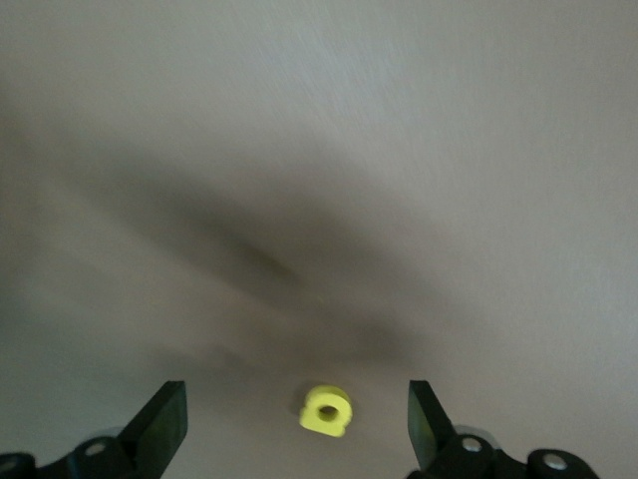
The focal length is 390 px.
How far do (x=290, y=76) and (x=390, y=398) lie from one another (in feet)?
0.569

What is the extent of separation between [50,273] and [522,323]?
24.4 centimetres

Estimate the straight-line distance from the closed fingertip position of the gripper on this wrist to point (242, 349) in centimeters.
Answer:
5.1

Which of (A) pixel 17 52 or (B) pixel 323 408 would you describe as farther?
(B) pixel 323 408

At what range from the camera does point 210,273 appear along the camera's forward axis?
192mm

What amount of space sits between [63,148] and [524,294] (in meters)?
0.235

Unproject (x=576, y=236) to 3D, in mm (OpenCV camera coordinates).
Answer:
(128, -4, 192)

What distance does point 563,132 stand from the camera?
178mm

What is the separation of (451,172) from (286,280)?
0.313ft

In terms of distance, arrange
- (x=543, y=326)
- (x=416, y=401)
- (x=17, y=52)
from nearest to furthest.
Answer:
1. (x=416, y=401)
2. (x=17, y=52)
3. (x=543, y=326)

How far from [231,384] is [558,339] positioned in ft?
0.586

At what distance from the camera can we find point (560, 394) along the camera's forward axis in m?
0.216

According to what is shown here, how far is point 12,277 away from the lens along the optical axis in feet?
0.624

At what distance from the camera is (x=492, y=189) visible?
0.185 meters

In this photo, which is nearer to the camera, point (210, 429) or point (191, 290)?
point (191, 290)

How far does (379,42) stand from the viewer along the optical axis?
16.7 centimetres

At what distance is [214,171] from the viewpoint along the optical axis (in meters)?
0.179

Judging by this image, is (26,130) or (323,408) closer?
(26,130)

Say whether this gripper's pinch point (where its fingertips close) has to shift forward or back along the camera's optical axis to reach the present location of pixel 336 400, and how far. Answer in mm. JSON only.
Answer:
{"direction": "forward", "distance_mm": 44}

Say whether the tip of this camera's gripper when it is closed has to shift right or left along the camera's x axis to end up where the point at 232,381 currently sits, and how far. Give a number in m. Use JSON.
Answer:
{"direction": "left", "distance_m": 0.038}

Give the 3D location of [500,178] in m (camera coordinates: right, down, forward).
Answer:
(0.085, -0.031, 0.183)

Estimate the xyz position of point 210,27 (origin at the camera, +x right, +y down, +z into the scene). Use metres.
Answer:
(-0.047, -0.092, 0.163)

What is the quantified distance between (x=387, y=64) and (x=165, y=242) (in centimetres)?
13.2

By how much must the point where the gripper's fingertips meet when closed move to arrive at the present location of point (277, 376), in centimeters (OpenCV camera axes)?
(-1.4, 0.9, 4.4)

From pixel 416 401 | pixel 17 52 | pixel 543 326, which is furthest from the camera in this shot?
pixel 543 326

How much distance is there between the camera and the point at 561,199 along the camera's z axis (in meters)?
0.187

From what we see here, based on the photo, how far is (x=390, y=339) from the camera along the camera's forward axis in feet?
0.671
